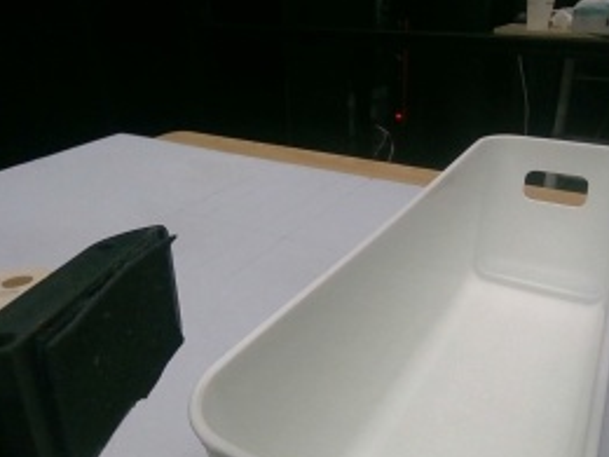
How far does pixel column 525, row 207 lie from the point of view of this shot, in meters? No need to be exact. The depth is 0.33 meters.
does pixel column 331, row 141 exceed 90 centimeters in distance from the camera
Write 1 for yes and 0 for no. 1
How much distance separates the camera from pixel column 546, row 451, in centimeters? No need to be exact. It's 22 centimeters away.
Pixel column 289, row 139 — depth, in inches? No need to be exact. It's 65 inches away.
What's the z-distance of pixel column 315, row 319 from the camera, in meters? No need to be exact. The camera is 0.19 meters from pixel column 315, row 319.
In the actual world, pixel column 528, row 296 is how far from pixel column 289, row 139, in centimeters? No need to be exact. ~139 centimeters
